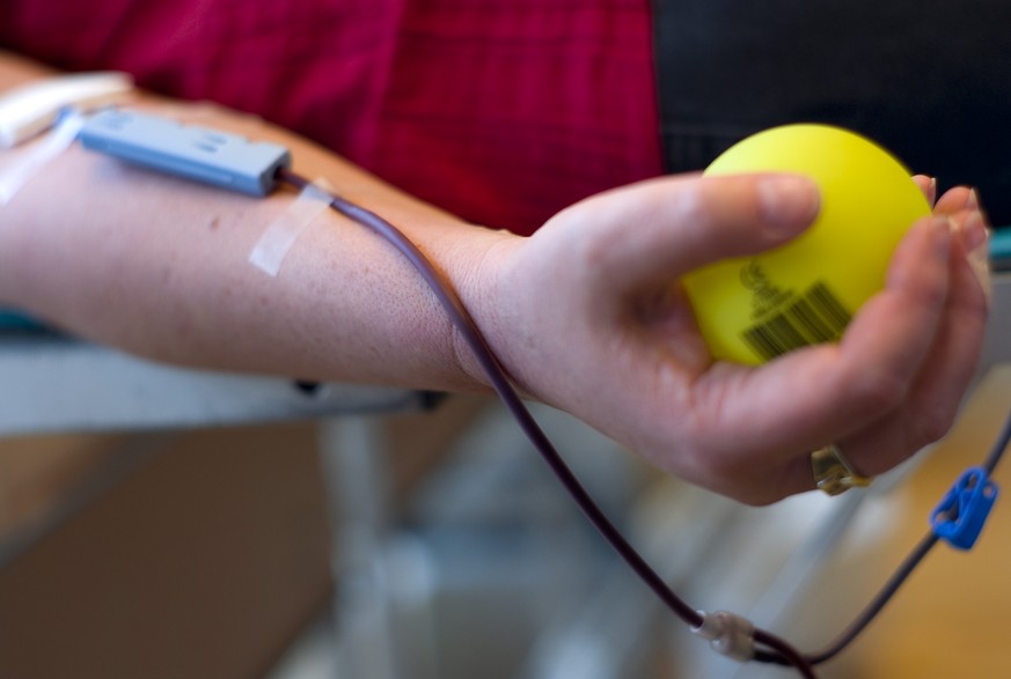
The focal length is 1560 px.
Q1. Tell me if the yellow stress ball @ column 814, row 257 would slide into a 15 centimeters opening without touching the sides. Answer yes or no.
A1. yes

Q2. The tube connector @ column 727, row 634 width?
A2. 1.2 centimeters

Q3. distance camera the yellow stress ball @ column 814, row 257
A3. 37.4 centimeters

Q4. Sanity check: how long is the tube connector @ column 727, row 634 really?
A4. 1.9 centimeters

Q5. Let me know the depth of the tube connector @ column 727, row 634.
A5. 43.1 centimeters

